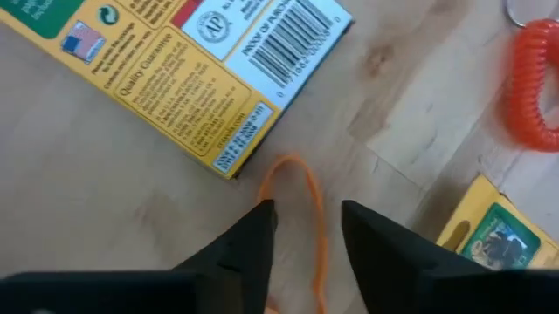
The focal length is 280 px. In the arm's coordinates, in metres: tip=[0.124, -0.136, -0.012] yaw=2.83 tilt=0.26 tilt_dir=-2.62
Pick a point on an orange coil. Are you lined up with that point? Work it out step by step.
Orange coil: pixel (536, 42)
Going straight down, the gripper lands at: (307, 208)
Offset right in the image ≈ 0.095 m
Offset up in the image ≈ 0.065 m
Image right, in the arm's axes = (cos(yaw), sin(yaw)) = (cos(2.83), sin(2.83)) = (-0.952, 0.307)
Image up, in the arm's axes = (-sin(yaw), cos(yaw)) = (-0.307, -0.952)
Move = offset right × image right + offset up × image up = 0.095 × (-0.952, 0.307) + 0.065 × (-0.307, -0.952) = (-0.110, -0.033) m
Goal = tip + move = (0.124, -0.136) + (-0.110, -0.033) = (0.014, -0.169) m
Distance to move = √((-0.110)² + (-0.033)²) = 0.115 m
Lined up (within 0.02 m)? 0.115 ≥ 0.02, so no
